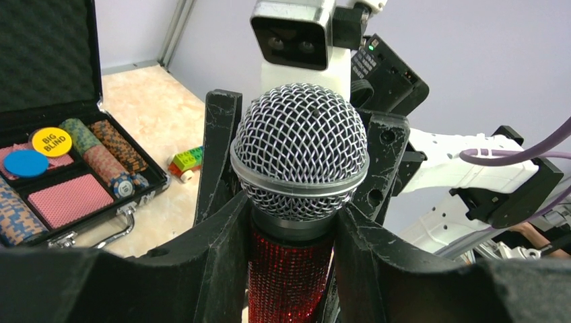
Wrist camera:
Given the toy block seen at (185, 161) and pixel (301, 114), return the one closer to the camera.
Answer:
Pixel (301, 114)
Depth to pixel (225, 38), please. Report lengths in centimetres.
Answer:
81.2 centimetres
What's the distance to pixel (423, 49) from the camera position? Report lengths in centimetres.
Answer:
65.1 centimetres
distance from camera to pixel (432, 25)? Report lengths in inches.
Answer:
24.7 inches
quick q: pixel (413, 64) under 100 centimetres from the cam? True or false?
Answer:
True
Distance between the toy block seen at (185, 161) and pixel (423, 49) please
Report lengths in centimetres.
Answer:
57.5 centimetres
